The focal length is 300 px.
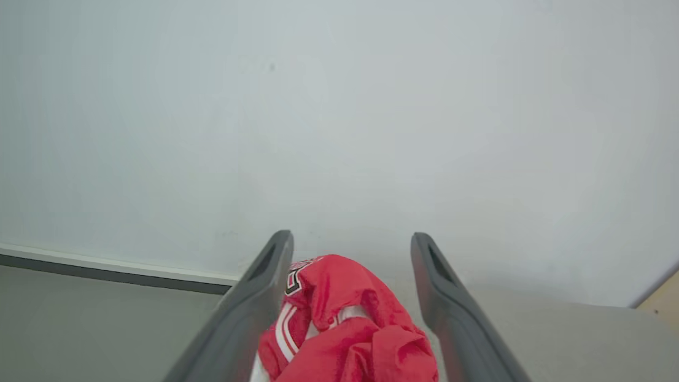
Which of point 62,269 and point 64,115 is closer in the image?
point 64,115

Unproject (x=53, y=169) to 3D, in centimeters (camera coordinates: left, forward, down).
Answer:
(57.0, 61.2, -4.3)

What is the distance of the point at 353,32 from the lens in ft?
1.684

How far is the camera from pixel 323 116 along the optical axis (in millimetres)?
577

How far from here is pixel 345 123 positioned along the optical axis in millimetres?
583

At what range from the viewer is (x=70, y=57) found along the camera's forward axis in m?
0.520

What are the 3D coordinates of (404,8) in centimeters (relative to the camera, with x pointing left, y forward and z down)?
(-10.4, 49.6, -28.9)

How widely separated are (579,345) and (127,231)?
0.948 meters

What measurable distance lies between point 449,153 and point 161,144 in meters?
0.565

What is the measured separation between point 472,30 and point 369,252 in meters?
0.500

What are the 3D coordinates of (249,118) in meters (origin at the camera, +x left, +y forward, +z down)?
(0.165, 0.577, -0.131)

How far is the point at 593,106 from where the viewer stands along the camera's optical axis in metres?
0.569

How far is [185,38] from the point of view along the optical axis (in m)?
0.514

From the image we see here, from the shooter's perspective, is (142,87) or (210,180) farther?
(210,180)

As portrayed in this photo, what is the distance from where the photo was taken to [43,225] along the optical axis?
671mm

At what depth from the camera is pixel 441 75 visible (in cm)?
54.5

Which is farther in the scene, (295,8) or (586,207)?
(586,207)

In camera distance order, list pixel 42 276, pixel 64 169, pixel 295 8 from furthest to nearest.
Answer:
pixel 42 276 > pixel 64 169 > pixel 295 8

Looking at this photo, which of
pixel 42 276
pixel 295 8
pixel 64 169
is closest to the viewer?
pixel 295 8

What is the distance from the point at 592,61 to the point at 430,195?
0.382m

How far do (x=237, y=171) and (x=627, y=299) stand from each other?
122.1 centimetres

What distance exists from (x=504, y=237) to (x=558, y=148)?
0.240 metres

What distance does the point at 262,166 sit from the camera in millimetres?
622
